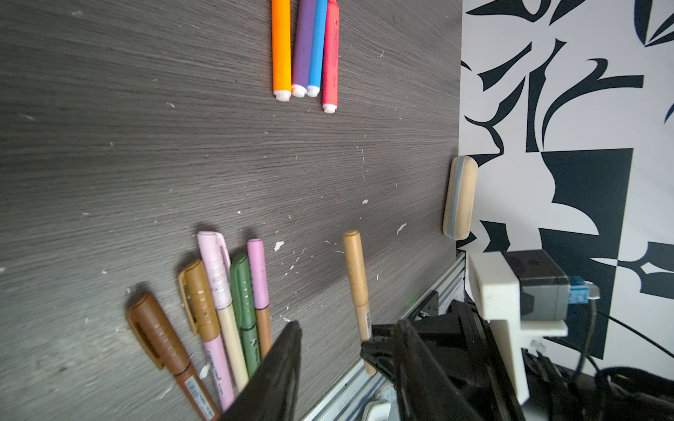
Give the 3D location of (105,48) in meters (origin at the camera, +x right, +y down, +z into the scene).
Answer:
(-0.137, -0.081, 0.134)

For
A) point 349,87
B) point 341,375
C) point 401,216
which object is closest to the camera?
point 349,87

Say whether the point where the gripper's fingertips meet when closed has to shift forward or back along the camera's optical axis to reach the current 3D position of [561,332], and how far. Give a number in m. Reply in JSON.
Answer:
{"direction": "forward", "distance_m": 0.042}

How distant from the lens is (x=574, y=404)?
168mm

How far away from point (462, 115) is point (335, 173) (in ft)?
1.67

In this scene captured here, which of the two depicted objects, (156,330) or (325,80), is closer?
(156,330)

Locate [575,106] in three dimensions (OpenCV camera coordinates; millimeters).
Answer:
(472, -181, 482)

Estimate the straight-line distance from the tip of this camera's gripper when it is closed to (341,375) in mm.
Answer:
270

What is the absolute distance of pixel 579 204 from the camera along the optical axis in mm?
500

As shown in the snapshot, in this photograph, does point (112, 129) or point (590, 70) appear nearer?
point (112, 129)

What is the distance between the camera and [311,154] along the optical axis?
0.813 ft

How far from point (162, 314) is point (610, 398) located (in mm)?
306

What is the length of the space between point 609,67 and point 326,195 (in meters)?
0.59

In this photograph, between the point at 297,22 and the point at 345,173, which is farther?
the point at 345,173

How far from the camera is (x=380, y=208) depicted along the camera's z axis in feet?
1.14

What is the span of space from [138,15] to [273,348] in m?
0.19

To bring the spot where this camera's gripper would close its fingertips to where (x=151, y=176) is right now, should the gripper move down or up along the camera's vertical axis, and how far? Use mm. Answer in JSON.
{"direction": "up", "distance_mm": 66}

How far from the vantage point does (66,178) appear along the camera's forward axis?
4.99 inches

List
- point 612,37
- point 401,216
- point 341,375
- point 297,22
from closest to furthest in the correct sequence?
1. point 297,22
2. point 341,375
3. point 401,216
4. point 612,37

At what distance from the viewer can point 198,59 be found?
167 mm

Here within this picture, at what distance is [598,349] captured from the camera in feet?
1.69

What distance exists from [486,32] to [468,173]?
0.33 metres

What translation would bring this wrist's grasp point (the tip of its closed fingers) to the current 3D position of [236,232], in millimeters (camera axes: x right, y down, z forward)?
(-90, -26, 102)

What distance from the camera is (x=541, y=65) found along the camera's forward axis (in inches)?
19.95

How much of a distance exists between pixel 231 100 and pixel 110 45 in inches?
2.71

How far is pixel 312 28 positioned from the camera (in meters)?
0.22

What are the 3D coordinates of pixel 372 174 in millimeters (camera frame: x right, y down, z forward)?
(37, -35, 328)
